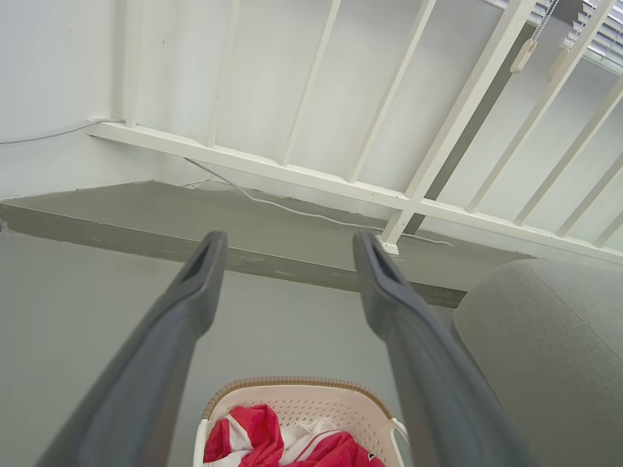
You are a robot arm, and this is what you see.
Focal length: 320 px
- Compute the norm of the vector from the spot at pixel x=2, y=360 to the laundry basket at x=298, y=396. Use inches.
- 18.4 in
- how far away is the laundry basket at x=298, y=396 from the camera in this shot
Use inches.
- 18.7 in
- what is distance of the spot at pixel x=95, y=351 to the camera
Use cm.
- 50.9 cm
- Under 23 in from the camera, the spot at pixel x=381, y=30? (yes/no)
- No
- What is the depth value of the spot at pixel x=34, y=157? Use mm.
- 601 mm
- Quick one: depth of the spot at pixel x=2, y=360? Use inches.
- 17.3 in
